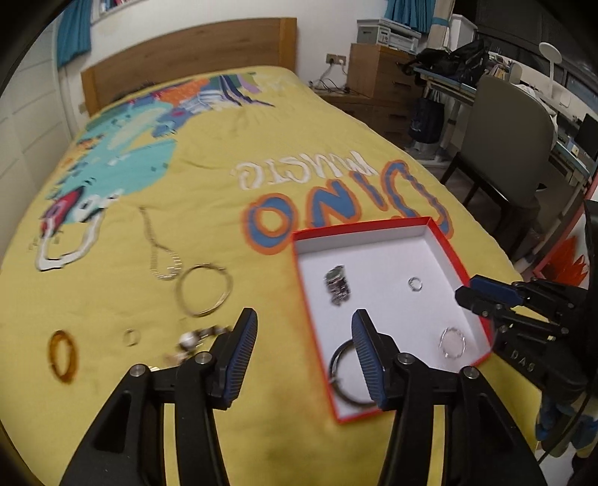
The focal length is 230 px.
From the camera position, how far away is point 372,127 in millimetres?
1444

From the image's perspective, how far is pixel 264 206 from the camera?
33.9cm

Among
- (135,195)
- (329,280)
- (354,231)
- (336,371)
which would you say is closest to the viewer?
(336,371)

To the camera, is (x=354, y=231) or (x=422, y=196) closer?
(x=354, y=231)

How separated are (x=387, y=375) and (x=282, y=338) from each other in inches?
6.46

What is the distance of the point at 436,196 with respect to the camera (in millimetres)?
402

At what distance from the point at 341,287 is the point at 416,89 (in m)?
1.788

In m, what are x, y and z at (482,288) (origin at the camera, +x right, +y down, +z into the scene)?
(0.162, 0.030, 0.161)

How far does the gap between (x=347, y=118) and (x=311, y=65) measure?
1.104 m

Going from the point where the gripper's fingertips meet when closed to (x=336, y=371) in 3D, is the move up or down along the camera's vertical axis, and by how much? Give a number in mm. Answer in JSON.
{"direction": "down", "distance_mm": 80}

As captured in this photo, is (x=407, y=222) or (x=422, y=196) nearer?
(x=407, y=222)

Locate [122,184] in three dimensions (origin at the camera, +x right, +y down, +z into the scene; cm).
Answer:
(-41.2, -16.0, 38.4)

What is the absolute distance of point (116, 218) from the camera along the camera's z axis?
1.026 feet

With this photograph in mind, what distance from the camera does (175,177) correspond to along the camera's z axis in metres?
0.398

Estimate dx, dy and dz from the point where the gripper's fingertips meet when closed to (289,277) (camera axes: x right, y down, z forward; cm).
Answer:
(-1.7, -0.8, 13.4)

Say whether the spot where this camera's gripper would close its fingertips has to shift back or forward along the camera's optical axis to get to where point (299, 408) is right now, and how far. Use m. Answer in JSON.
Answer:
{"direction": "forward", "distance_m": 0.045}

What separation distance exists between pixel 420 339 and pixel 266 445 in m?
0.195

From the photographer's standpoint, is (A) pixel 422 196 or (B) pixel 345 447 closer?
(B) pixel 345 447

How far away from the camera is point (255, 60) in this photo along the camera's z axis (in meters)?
1.102

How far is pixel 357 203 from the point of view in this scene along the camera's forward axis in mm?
345

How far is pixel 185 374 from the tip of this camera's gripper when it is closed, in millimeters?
79

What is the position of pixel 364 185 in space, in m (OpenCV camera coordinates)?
(0.105, -0.119, 0.379)

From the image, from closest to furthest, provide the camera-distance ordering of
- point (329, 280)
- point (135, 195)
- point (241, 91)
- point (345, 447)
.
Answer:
1. point (345, 447)
2. point (329, 280)
3. point (135, 195)
4. point (241, 91)

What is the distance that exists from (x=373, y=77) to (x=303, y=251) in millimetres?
1546

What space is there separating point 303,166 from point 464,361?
0.416 metres

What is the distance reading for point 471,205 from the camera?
3.995 feet

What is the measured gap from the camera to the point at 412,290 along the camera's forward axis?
0.863 ft
